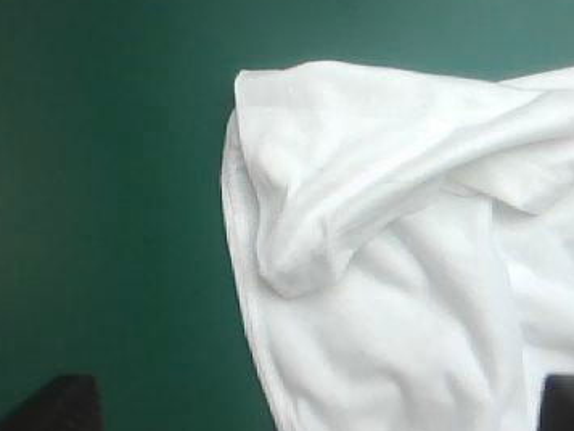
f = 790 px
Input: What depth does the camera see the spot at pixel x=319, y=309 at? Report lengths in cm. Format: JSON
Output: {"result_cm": 38.5}
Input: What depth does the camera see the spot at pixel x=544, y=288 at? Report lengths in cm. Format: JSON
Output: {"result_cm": 38.1}
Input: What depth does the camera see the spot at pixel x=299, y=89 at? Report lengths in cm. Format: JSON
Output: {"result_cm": 41.8}
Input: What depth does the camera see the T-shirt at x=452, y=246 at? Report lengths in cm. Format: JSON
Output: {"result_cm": 36.5}
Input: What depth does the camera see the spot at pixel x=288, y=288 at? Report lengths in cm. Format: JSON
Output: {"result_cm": 38.7}
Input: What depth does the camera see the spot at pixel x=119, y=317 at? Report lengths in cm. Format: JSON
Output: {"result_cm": 41.0}
